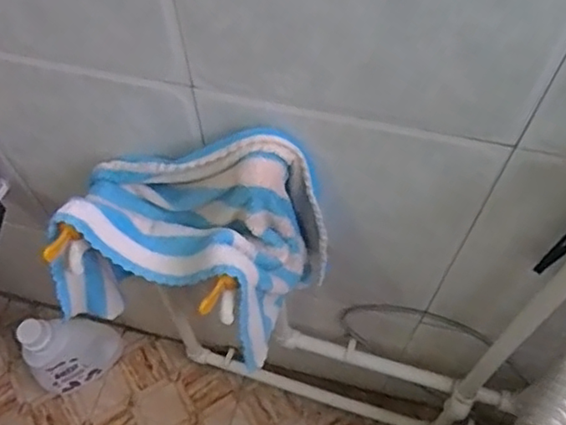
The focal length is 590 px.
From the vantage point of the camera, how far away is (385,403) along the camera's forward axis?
3.974 feet

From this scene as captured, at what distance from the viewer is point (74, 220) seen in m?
0.598

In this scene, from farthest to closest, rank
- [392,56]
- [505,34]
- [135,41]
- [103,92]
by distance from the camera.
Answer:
[103,92], [135,41], [392,56], [505,34]

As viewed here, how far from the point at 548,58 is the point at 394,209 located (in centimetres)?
25.3

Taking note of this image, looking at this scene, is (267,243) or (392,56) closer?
(392,56)

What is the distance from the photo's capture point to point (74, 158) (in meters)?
0.747

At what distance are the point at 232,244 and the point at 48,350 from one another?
0.655 m

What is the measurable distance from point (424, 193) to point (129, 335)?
2.967 ft

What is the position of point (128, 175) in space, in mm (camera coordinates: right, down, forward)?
(-172, -41, 654)

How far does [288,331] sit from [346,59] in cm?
60.5

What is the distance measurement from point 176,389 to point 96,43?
3.017 ft

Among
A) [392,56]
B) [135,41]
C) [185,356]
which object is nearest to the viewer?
[392,56]

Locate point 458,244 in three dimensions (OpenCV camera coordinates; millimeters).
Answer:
(198, 36, 670)

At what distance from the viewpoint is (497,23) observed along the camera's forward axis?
406 mm

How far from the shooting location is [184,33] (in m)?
0.493

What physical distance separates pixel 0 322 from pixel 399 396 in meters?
0.895

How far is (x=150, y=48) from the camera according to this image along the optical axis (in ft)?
1.711

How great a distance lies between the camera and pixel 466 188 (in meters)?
0.586

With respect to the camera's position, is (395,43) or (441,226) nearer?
(395,43)

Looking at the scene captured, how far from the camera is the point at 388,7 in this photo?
0.421 m

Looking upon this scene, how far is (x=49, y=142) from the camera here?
0.730 meters

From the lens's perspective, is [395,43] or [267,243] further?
[267,243]

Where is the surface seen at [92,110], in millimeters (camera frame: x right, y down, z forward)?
(-205, -110, 632)
